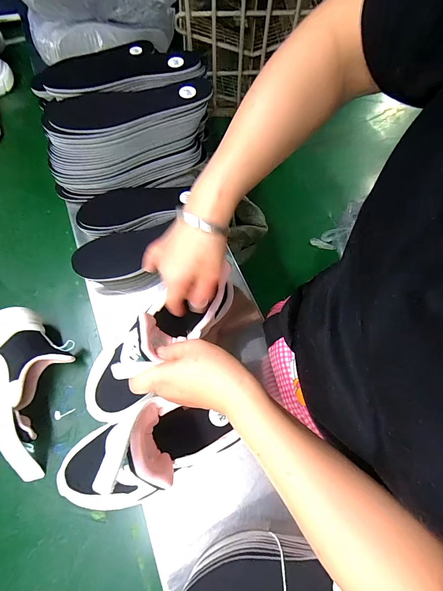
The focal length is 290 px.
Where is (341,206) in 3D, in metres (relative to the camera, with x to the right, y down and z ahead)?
(0.759, -0.565, 1.859)

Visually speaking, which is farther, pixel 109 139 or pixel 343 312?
pixel 109 139

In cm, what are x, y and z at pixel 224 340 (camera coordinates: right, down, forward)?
(0.7, 10.7, 70.1)

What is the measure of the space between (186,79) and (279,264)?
0.989m

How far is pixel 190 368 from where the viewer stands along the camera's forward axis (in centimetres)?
25.5

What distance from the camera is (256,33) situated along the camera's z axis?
4.236ft

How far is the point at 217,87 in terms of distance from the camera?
145.6cm

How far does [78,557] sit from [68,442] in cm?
12.7

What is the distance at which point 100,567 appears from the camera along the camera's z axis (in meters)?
0.346

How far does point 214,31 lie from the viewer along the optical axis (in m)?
1.269

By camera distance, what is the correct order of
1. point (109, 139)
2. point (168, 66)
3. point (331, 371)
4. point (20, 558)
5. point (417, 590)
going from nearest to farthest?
point (417, 590) < point (331, 371) < point (20, 558) < point (109, 139) < point (168, 66)

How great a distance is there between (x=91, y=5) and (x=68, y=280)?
0.578 m

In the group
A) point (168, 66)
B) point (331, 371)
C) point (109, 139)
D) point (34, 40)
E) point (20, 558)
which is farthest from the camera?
point (34, 40)

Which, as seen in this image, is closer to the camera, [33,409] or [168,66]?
[33,409]

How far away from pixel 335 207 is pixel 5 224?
177.8 centimetres

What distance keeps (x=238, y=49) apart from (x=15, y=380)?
158.9 centimetres

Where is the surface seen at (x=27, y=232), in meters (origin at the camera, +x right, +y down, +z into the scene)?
(-0.358, -0.116, 0.541)

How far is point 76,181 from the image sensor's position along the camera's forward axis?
500 mm

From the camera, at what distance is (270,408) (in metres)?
0.234

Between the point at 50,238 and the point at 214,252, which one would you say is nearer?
the point at 214,252

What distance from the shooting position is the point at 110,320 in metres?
0.431

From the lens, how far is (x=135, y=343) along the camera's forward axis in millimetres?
352

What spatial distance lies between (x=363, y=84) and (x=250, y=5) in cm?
138.1
